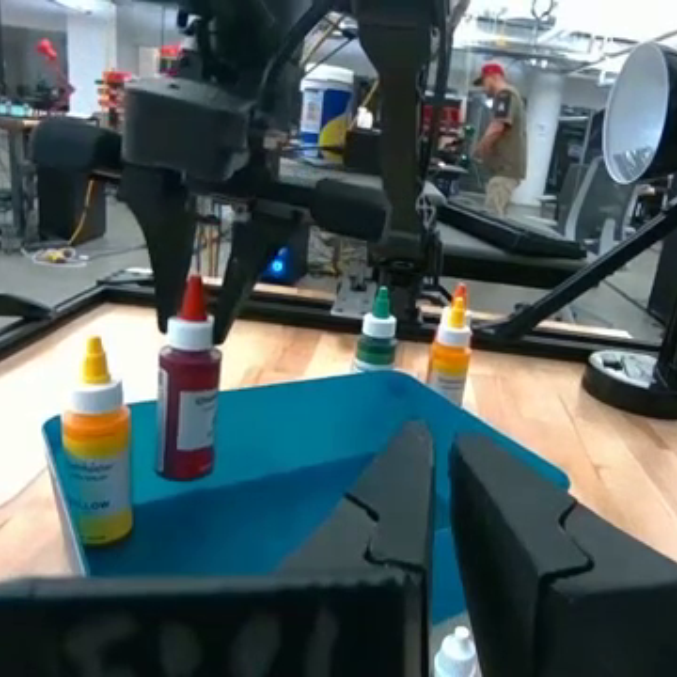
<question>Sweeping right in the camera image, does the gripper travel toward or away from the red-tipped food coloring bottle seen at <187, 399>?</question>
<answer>away from</answer>
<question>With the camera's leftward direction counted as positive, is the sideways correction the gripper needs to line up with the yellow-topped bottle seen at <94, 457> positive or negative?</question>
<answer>positive</answer>
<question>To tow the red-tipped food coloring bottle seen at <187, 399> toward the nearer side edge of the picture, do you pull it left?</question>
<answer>yes</answer>
